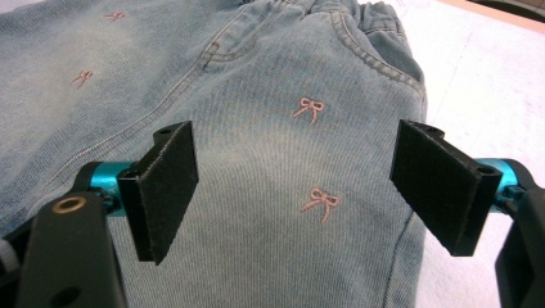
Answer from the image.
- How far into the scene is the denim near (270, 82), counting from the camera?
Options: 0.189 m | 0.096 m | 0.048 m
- 0.189 m
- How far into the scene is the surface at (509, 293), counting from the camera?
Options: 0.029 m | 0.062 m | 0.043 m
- 0.062 m
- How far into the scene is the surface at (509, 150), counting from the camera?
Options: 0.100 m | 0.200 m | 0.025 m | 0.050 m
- 0.200 m
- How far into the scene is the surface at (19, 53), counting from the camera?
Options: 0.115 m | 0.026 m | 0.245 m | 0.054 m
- 0.245 m
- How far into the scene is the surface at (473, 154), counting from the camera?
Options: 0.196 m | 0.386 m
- 0.196 m
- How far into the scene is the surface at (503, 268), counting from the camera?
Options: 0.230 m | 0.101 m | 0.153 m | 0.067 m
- 0.067 m
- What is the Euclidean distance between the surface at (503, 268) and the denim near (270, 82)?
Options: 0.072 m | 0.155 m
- 0.155 m
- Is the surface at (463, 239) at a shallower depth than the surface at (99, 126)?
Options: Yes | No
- Yes
